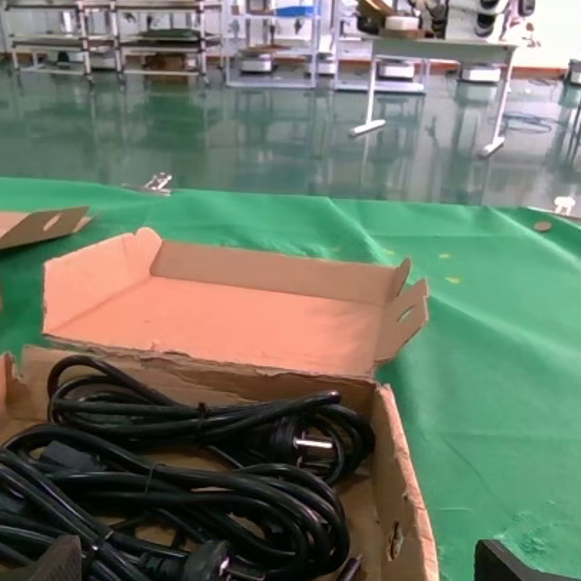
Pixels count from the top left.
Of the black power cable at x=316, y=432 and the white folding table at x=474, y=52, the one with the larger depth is the white folding table.
